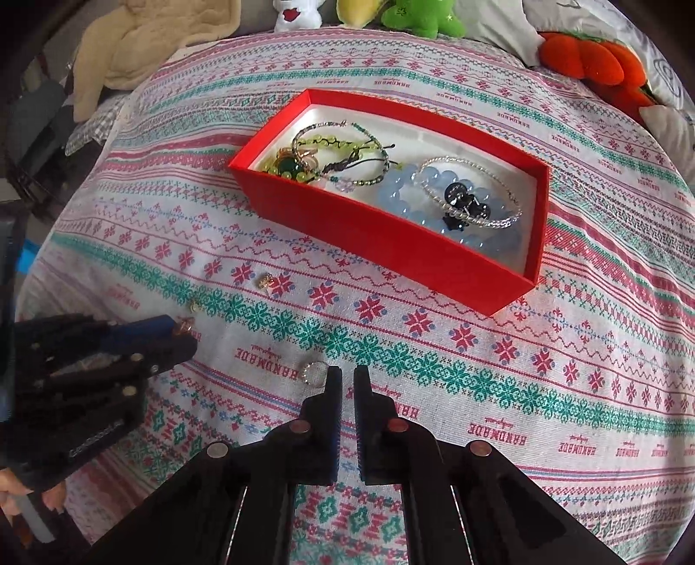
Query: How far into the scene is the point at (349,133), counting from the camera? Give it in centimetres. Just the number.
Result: 15
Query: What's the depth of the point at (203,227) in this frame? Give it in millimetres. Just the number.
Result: 182
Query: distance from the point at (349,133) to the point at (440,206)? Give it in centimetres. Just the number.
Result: 9
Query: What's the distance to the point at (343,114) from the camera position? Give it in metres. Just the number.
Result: 0.16
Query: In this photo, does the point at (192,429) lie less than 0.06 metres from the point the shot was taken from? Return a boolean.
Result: False
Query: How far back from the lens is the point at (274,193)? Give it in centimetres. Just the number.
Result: 14
